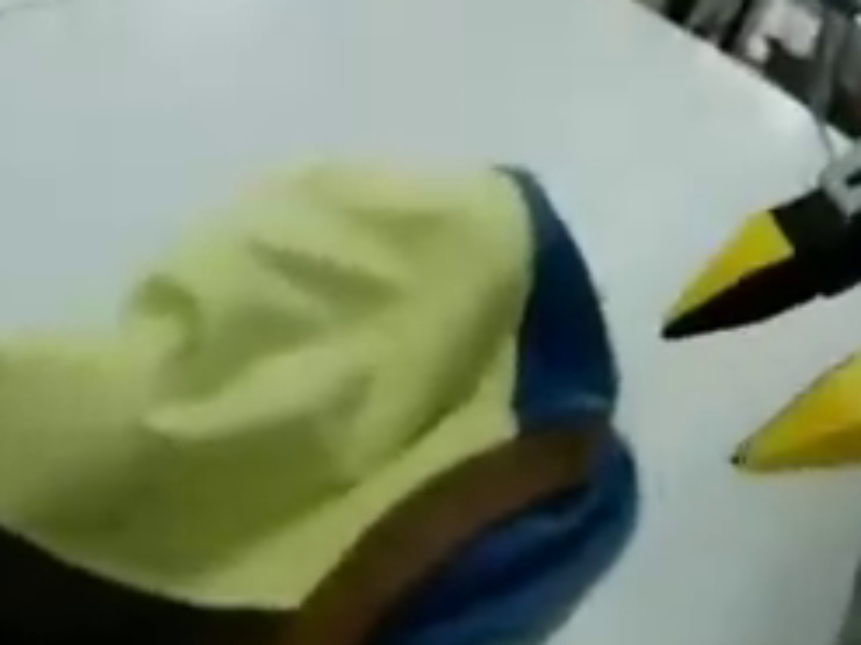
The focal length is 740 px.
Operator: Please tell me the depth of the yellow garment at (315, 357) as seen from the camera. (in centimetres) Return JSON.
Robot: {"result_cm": 19.5}
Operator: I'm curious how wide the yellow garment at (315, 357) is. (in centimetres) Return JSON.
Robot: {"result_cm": 8.8}
